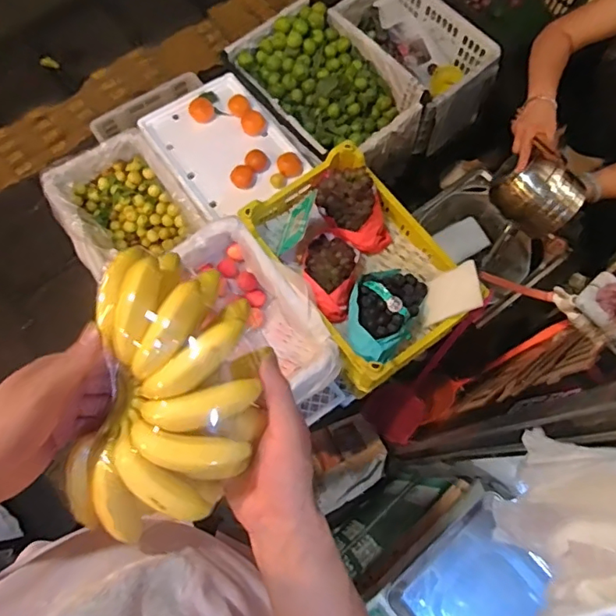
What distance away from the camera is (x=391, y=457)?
145.1 cm

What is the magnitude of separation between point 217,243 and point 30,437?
824 mm

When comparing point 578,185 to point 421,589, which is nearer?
point 421,589

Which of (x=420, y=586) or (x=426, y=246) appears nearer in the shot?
(x=420, y=586)

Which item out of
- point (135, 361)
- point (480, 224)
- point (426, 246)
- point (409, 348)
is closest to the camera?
point (135, 361)

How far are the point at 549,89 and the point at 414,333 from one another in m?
0.59

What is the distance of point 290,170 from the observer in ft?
4.34

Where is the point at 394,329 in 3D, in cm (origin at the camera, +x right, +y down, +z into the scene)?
(16.9, 4.2, 102.6)

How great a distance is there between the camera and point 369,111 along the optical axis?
1.49 m

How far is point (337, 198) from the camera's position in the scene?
1122mm

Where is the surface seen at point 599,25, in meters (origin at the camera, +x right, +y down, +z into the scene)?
(0.618, -0.600, 1.110)

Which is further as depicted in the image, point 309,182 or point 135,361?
point 309,182

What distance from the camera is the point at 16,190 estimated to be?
184.8 cm

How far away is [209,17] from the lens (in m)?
2.13

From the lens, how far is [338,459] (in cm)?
150.1

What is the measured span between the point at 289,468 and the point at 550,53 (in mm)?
1122

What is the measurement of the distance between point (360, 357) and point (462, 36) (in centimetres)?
117.9

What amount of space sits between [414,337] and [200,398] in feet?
2.45

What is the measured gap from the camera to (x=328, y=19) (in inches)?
58.61

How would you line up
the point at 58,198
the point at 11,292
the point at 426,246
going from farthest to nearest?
the point at 11,292
the point at 58,198
the point at 426,246

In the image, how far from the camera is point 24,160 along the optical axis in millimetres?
1894

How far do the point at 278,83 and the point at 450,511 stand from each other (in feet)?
3.94

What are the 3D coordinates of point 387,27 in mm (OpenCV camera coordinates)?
(261, -923, 1723)
